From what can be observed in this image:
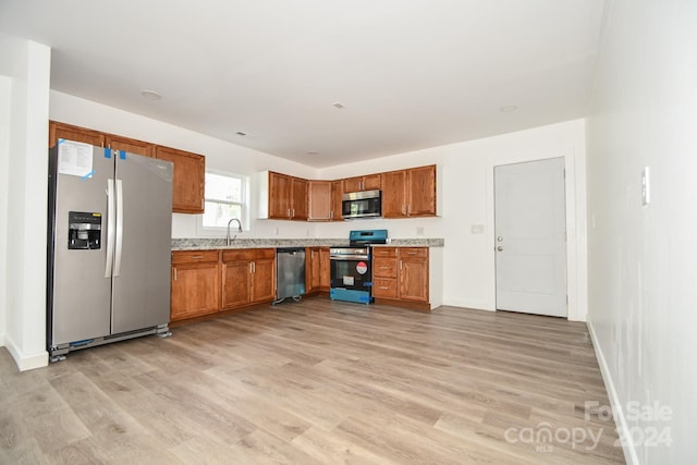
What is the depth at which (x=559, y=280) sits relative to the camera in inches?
158

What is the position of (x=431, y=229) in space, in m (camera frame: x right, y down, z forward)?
(1.36, -0.05, 5.07)

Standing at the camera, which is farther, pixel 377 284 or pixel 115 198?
pixel 377 284

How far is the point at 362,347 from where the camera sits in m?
2.92

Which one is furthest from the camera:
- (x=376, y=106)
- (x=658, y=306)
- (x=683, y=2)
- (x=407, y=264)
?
(x=407, y=264)

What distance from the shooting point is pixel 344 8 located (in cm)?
209

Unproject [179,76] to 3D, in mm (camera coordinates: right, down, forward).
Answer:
(-1620, -1490, 2971)

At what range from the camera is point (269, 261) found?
476 centimetres

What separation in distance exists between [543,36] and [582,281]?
2963 millimetres

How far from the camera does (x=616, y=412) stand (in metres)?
1.68

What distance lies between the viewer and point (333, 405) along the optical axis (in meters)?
1.90

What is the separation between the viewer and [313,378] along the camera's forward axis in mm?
2273

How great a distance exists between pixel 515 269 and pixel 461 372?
2544 millimetres

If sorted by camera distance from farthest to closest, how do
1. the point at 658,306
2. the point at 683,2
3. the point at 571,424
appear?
the point at 571,424, the point at 658,306, the point at 683,2

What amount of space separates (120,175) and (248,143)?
2239mm

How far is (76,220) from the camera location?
107 inches

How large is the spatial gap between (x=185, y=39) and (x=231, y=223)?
286 cm

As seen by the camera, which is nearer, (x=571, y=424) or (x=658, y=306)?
(x=658, y=306)

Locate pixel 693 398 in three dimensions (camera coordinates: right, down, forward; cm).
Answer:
(80, 38, 72)

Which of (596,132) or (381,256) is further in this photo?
(381,256)

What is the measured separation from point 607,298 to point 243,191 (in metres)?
4.78

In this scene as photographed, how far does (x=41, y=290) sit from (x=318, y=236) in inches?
175

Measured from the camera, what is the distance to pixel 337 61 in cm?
270
